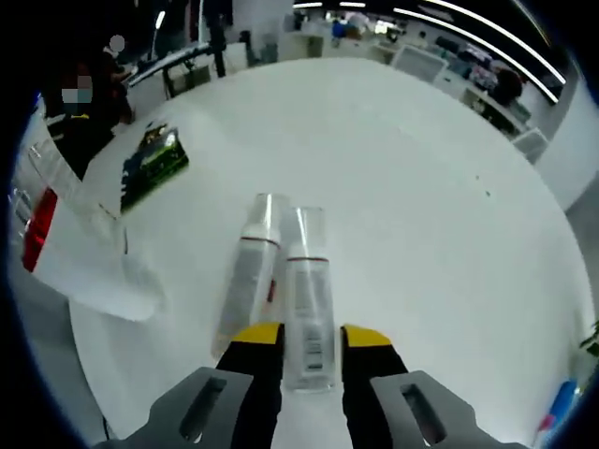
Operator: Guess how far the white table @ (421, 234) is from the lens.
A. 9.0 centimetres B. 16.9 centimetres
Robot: B
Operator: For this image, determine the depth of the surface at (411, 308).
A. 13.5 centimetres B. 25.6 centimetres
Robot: A
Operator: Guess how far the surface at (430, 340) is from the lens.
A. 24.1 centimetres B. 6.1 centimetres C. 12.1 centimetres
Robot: C
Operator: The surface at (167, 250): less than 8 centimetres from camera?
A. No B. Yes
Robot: A
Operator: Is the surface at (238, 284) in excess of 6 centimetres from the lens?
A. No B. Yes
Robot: B
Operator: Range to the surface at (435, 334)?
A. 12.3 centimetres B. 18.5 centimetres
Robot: A
